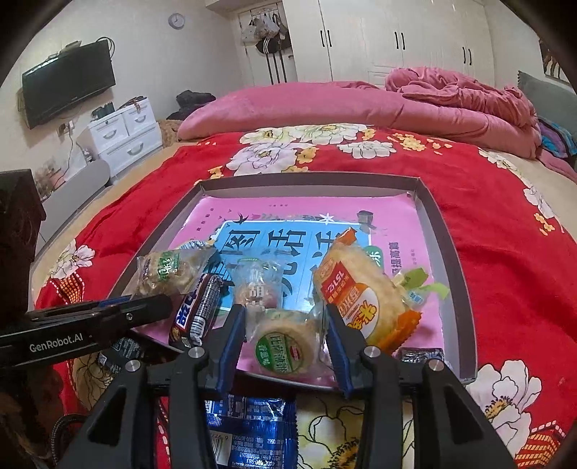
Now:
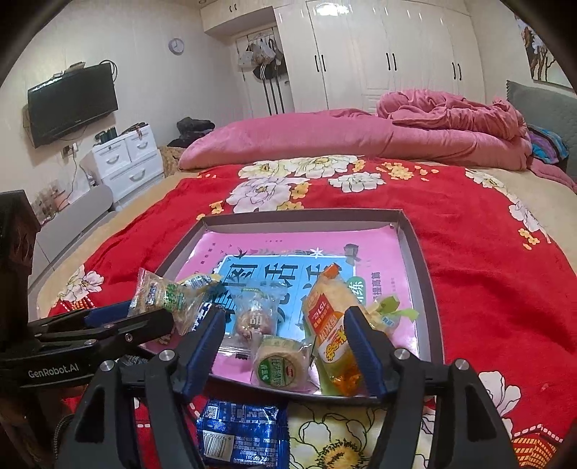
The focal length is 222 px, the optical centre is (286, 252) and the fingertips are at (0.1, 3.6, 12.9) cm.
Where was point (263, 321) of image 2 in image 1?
[266, 293]
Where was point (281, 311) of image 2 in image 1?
[287, 282]
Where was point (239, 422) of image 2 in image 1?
[238, 418]
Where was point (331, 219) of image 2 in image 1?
[342, 184]
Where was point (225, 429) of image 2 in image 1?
[221, 426]
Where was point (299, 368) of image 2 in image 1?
[307, 347]
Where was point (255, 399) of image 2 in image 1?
[256, 390]
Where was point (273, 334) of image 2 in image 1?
[278, 308]
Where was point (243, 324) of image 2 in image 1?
[242, 297]
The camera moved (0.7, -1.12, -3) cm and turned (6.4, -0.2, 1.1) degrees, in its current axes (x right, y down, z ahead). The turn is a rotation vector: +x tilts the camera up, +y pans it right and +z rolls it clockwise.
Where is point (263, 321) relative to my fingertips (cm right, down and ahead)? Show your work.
In image 1: (266, 293)
Lens distortion: small
Without the rotation = (266, 293) rotated by (-6.4, 0.2, -1.1) degrees = (267, 320)
Disparity in x = 267 − 263 = 4 px, too small to triangulate
Estimated depth ≈ 17.0 cm
Right of the camera ≈ -1.8 cm
Down from the camera ≈ 5.5 cm
Offset = (right, down, depth) − fingertips = (-1.8, 5.5, 17.0) − (0.1, 3.6, 12.9) = (-1.9, 1.9, 4.1) cm
Would the fingertips close on that exact spot? no
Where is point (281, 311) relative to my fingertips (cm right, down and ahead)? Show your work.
In image 1: (287, 282)
Lens distortion: small
Without the rotation = (287, 282) rotated by (-6.4, 0.2, -1.1) degrees = (289, 308)
Disparity in x = 289 − 281 = 8 px, too small to triangulate
Estimated depth ≈ 21.0 cm
Right of the camera = (x − centre x) × depth / focal length = (281 − 286) × 21.0 / 222 = -0.5 cm
Down from the camera = (y − centre y) × depth / focal length = (311 − 252) × 21.0 / 222 = 5.6 cm
Offset = (right, down, depth) − fingertips = (-0.5, 5.6, 21.0) − (0.1, 3.6, 12.9) = (-0.6, 2.0, 8.1) cm
Would the fingertips close on that exact spot? no
